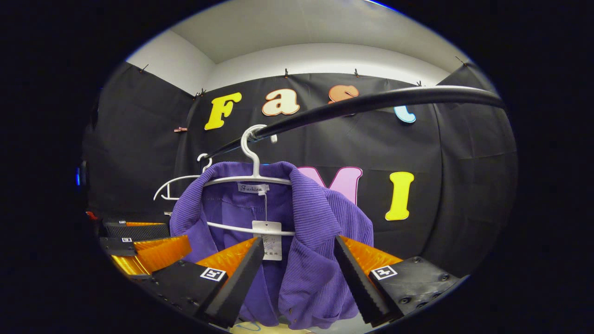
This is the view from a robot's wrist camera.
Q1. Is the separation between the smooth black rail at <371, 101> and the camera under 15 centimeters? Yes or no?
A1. yes

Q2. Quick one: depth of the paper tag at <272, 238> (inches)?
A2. 8.3 inches

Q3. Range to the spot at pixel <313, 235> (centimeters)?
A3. 15.8 centimeters

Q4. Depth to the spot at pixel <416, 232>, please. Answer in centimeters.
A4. 52.0 centimeters

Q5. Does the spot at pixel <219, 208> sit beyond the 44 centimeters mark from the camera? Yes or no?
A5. no

